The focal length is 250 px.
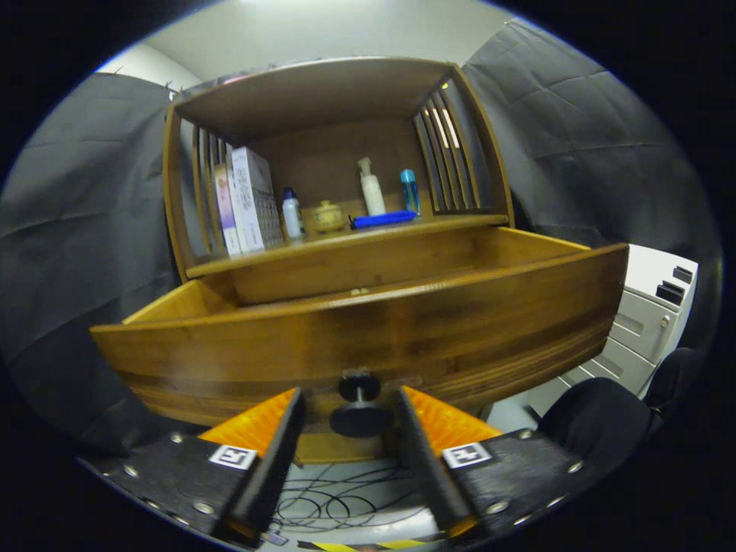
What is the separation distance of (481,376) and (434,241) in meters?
0.332

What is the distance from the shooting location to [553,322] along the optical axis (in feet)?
0.495

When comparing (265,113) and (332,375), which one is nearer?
(332,375)

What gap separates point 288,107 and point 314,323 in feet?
1.916

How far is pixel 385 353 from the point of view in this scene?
0.142m

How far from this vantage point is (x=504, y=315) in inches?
5.63

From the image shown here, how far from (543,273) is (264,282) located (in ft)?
1.439

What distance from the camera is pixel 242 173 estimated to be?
41.7cm

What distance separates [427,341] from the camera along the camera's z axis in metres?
0.142

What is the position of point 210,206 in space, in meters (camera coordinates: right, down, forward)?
(-0.325, -0.172, 0.433)

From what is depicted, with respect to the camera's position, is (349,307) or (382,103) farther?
(382,103)

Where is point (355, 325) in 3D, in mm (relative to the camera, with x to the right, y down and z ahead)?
(-7, 31, 135)

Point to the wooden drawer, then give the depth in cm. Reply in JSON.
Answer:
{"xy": [372, 337], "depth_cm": 13.9}

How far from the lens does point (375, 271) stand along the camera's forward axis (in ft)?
1.498

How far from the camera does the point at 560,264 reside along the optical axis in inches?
5.38

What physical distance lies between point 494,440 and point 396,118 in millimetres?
802

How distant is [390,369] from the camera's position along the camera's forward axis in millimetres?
146

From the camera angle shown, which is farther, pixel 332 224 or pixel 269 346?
pixel 332 224
